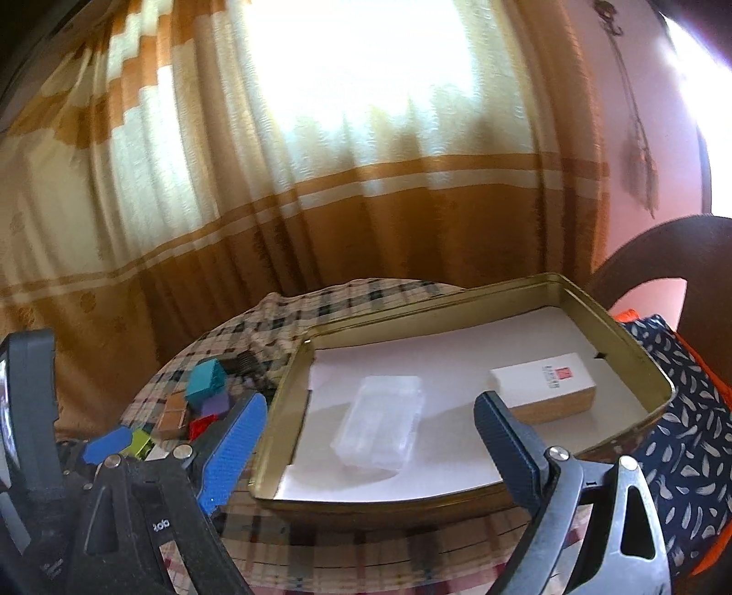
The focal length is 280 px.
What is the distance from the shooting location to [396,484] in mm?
166

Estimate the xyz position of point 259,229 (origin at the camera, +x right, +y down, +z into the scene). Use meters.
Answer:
(-0.295, -0.231, 0.687)

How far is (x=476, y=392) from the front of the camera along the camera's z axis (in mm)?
218

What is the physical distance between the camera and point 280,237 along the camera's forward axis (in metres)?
0.700

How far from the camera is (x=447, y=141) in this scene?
439 millimetres

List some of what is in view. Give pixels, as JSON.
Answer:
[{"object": "clear box", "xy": [380, 428]}]

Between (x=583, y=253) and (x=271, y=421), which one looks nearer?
(x=271, y=421)

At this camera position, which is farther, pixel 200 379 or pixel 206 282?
pixel 206 282

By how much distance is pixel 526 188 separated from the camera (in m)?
0.418

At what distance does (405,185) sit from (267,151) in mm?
344

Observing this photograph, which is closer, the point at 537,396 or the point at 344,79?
the point at 537,396

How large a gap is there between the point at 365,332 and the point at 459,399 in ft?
0.417

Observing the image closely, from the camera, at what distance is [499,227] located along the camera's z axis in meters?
0.518

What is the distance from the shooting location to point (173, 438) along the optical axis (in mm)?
249

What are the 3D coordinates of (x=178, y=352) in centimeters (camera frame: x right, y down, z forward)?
(-95.5, 18.3, 116.6)

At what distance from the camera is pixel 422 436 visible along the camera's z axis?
0.196 meters

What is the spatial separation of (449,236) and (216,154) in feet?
2.014

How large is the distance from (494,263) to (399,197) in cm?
24.6
